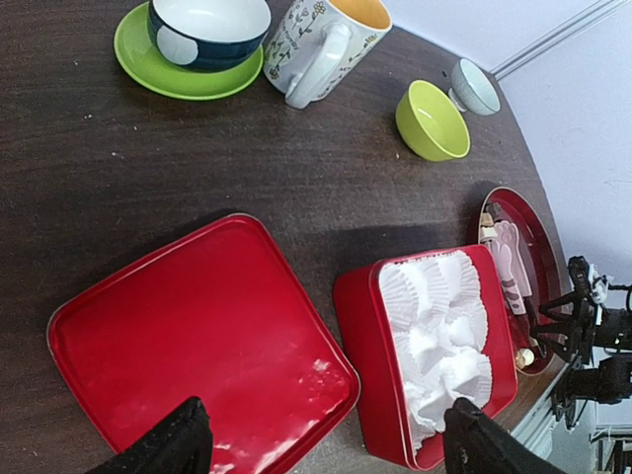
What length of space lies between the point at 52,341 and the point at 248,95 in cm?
27.3

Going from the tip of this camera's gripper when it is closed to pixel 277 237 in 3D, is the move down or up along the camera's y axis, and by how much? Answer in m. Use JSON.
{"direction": "up", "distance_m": 0.061}

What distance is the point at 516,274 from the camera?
1.433 ft

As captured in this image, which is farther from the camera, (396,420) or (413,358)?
(413,358)

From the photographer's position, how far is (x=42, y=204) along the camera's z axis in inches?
7.13

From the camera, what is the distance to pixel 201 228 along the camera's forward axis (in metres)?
0.24

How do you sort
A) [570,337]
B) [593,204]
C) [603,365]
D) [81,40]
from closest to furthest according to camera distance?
[81,40]
[570,337]
[603,365]
[593,204]

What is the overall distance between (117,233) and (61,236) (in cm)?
4.3

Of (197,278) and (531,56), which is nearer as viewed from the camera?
(197,278)

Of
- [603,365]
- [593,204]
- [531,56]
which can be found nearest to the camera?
[603,365]

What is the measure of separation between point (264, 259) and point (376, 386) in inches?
5.44

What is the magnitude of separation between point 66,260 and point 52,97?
5.72 inches

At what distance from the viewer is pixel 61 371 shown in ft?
0.51

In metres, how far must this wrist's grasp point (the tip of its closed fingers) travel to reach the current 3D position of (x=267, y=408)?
0.16

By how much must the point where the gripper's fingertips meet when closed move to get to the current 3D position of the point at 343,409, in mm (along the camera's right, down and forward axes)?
(15, 84, 164)

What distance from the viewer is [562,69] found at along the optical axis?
60.5 cm

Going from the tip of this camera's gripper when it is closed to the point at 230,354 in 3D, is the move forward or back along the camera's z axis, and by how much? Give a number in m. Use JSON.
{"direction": "forward", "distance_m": 0.138}

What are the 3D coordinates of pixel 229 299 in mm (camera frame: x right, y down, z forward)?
(-72, 40, 241)

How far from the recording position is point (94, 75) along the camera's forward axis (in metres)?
0.22

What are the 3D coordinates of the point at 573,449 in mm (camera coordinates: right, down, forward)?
(546, 445, 493)

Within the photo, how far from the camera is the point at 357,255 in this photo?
0.32 meters

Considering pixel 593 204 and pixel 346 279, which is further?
pixel 593 204

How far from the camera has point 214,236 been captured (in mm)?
247

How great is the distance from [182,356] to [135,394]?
44mm

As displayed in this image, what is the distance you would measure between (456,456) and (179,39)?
0.977 ft

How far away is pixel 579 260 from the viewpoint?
1.120ft

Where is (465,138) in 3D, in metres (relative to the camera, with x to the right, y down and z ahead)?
(0.189, -0.145, 0.403)
